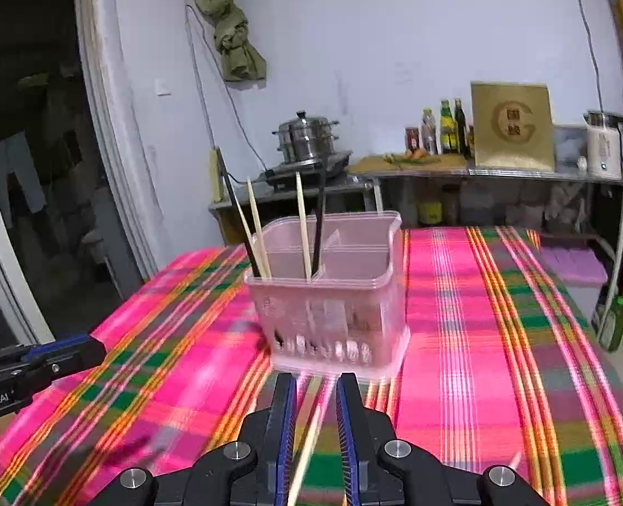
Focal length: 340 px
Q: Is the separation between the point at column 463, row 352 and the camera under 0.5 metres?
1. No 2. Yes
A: 2
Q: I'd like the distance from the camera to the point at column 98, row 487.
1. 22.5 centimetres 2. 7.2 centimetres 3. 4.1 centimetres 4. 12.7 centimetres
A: 1
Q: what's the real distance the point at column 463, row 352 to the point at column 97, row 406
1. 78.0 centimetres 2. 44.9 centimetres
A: 2
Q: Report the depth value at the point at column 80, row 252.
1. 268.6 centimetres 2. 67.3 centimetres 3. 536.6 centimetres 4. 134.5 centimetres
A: 1
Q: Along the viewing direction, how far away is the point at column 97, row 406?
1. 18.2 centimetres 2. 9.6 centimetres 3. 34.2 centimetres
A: 3
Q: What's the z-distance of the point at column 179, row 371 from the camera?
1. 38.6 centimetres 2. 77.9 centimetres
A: 1
